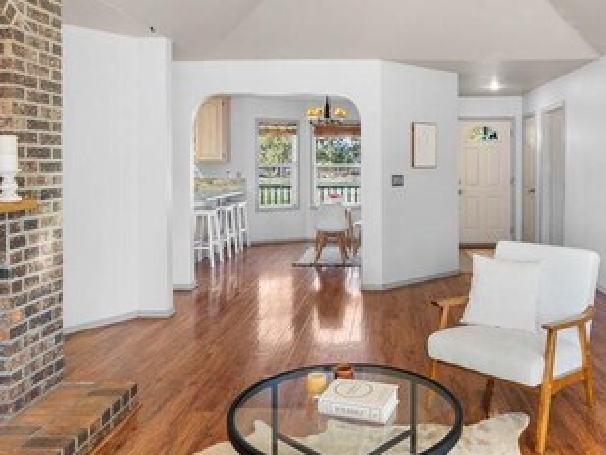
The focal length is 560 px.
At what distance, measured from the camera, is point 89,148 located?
4612 mm

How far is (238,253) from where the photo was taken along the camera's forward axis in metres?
7.97

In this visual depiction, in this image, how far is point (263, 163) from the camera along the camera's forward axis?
8.70 meters

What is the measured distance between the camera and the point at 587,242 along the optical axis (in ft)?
18.0

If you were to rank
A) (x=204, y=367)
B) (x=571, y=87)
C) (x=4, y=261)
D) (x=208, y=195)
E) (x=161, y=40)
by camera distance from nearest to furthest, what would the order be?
1. (x=4, y=261)
2. (x=204, y=367)
3. (x=161, y=40)
4. (x=571, y=87)
5. (x=208, y=195)

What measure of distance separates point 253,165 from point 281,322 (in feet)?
14.0

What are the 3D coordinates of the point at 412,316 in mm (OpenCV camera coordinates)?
(939, 730, 4744)

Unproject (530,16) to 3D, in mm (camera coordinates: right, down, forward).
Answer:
(2016, -1866, 4599)

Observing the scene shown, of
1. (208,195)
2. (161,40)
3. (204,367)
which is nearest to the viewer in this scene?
(204,367)

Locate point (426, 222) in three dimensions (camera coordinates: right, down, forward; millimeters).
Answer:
(1341, -68, 5932)

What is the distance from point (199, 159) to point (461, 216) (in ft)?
12.7

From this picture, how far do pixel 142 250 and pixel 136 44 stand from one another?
1734 mm

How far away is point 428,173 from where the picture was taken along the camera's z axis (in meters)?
5.89

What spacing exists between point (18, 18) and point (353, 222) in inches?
208

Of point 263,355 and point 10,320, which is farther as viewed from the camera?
point 263,355

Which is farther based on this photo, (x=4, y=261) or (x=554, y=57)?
(x=554, y=57)

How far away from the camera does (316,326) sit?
15.0 feet

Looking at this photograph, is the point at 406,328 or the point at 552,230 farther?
the point at 552,230

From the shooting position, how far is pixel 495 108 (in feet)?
25.4

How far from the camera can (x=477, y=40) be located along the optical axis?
193 inches

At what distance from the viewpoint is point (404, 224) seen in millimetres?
5726

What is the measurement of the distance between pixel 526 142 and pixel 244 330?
16.8 ft

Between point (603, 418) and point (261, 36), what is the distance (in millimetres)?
4053
